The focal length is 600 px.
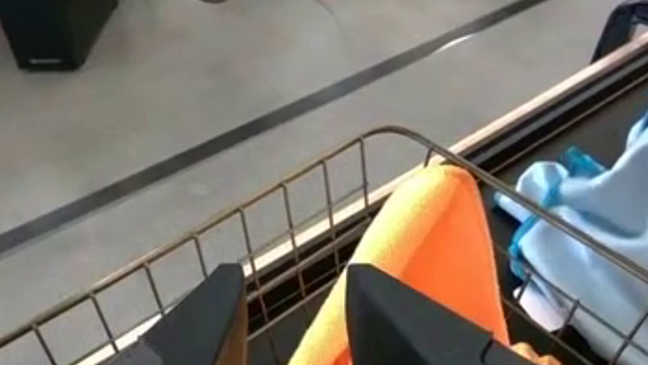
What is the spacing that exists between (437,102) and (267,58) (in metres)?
0.636

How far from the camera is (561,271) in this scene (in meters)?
0.405

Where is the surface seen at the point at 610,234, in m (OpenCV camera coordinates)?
(0.172, 0.032, 0.391)

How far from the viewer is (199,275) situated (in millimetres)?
1463

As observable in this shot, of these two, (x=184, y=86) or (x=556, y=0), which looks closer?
(x=184, y=86)

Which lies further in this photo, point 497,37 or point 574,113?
point 497,37

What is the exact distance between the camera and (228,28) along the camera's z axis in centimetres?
235.1

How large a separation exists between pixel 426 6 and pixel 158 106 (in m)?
1.186

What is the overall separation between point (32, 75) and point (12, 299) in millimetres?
1048

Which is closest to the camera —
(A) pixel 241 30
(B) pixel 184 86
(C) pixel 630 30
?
(C) pixel 630 30

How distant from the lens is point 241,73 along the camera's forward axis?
83.84 inches

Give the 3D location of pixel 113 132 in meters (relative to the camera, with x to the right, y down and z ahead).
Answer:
(-0.680, -0.162, 1.866)

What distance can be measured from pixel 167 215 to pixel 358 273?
156.8 cm

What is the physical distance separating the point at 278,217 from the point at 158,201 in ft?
1.144

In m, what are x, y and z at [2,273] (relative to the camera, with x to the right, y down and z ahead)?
(-0.826, 0.234, 1.442)

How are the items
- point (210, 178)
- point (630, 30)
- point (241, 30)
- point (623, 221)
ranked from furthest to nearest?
point (241, 30) > point (210, 178) > point (630, 30) > point (623, 221)

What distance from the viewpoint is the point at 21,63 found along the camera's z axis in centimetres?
210.6

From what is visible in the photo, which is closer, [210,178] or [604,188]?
[604,188]

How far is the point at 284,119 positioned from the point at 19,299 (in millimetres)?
957

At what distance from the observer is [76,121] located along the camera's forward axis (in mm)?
1912

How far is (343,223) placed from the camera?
1.437 ft

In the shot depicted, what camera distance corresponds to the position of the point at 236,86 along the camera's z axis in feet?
6.790

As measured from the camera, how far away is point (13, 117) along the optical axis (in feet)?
6.290
